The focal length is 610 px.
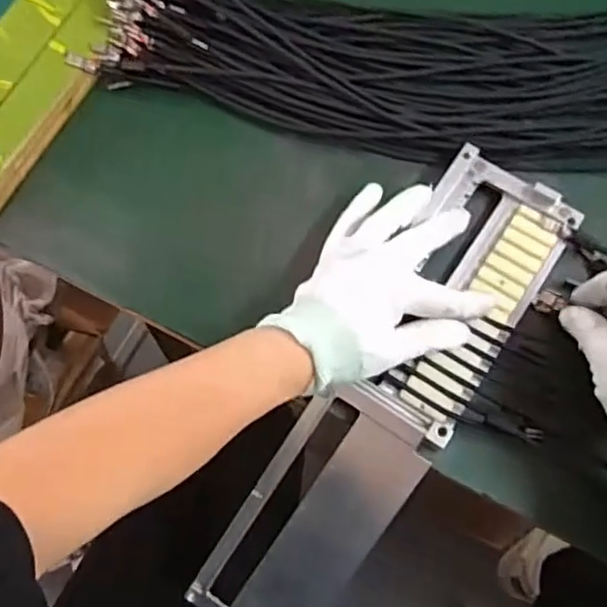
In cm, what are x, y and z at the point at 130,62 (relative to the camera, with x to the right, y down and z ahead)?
(-13.4, -18.4, 48.7)

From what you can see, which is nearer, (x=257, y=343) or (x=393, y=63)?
(x=257, y=343)

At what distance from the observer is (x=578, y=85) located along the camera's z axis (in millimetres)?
500

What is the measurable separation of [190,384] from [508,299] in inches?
8.89

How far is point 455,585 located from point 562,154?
2.799ft

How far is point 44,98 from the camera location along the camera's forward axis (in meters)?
0.475

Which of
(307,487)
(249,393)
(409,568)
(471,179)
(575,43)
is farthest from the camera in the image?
(409,568)

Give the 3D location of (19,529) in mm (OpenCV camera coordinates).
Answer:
(-153, 122, 310)

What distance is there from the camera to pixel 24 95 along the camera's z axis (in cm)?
47.4

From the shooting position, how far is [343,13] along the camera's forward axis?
513 millimetres

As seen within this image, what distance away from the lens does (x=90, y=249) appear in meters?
0.460

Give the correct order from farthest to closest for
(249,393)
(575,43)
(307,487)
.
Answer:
(575,43) > (307,487) > (249,393)

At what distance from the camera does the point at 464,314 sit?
41.6cm

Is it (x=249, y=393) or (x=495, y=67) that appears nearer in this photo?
(x=249, y=393)

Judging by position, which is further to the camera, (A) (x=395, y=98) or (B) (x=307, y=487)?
(A) (x=395, y=98)

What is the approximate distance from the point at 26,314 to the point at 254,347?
1.713 feet

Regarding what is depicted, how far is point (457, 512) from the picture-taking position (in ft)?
3.613

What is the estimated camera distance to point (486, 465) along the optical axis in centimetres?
40.4

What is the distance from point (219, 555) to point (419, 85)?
38.2cm

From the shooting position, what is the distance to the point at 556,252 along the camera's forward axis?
45.5 cm

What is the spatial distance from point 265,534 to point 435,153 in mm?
305

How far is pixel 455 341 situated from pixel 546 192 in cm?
13.2

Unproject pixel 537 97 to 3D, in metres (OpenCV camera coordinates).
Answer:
(0.175, -0.153, 0.496)
